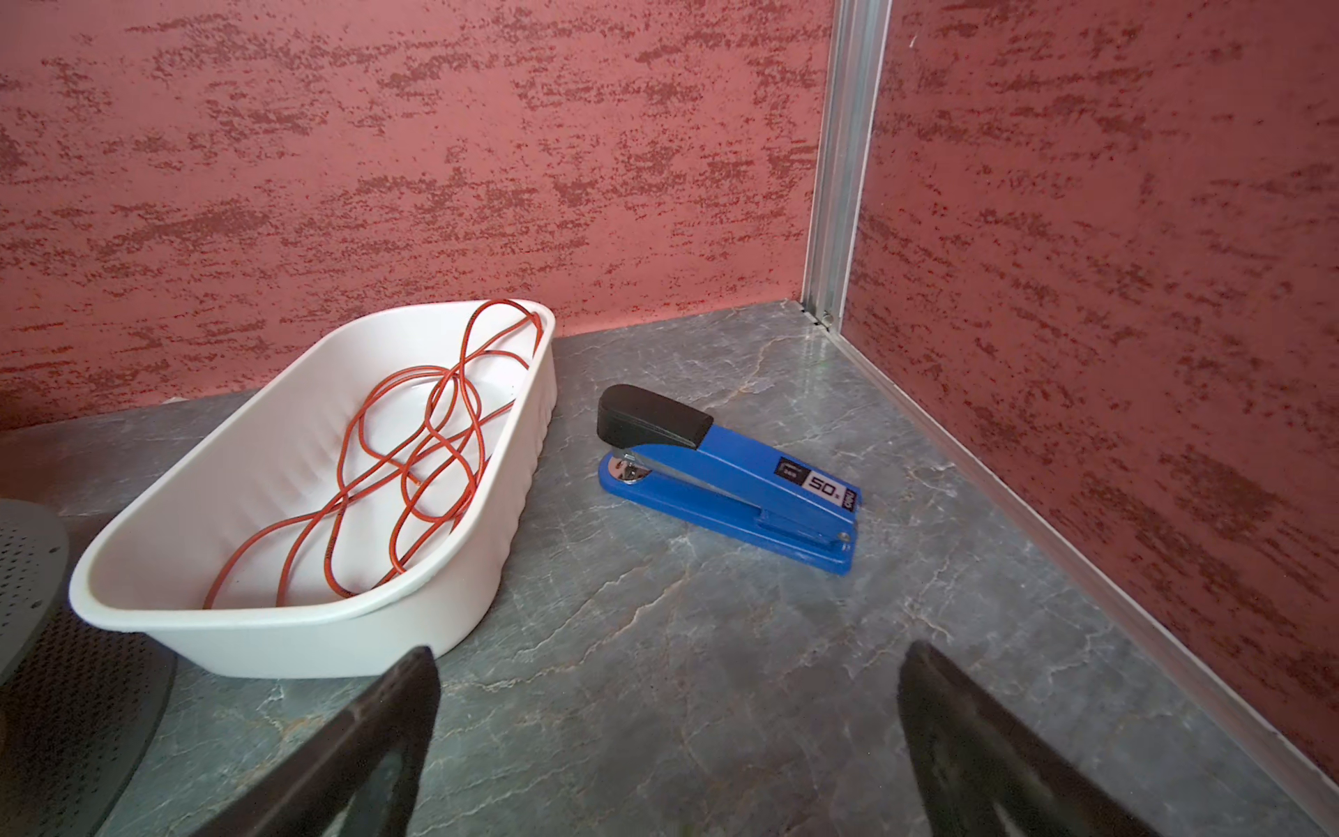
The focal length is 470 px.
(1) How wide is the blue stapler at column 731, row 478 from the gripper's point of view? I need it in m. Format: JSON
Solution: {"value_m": 0.052}
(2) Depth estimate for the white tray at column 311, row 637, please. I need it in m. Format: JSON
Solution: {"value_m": 0.171}
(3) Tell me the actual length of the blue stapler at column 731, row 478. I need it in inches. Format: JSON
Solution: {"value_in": 5.5}
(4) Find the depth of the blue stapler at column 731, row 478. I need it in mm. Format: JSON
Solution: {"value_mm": 237}
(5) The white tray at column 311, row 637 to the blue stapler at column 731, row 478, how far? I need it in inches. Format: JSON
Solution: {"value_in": 7.1}
